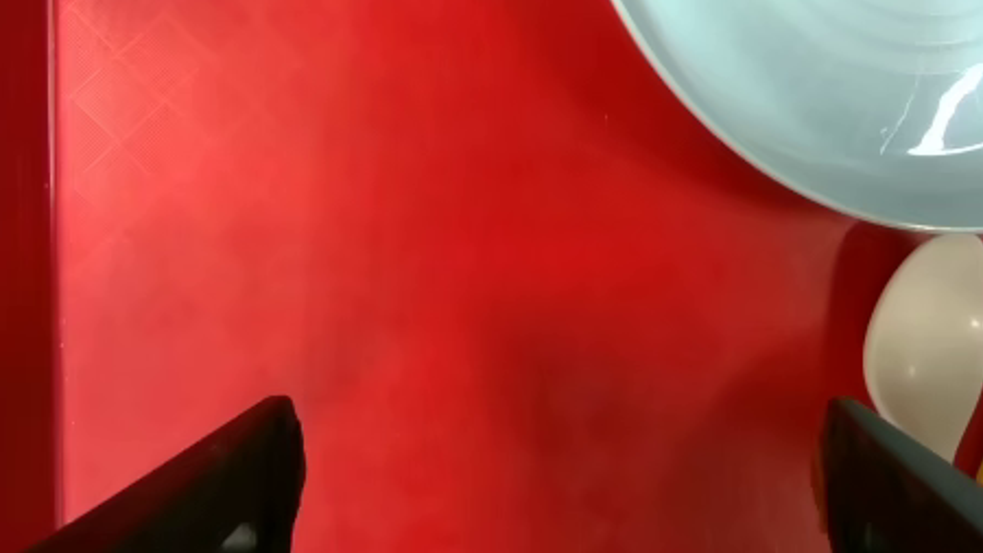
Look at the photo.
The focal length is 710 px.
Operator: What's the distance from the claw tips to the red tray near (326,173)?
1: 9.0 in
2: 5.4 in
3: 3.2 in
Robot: 3
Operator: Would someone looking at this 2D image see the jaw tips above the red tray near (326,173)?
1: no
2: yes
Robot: 1
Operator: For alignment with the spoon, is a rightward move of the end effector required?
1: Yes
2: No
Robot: 1
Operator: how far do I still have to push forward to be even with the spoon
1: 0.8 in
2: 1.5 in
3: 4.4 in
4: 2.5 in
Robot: 4
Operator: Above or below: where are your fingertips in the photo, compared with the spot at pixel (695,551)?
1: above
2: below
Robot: 1
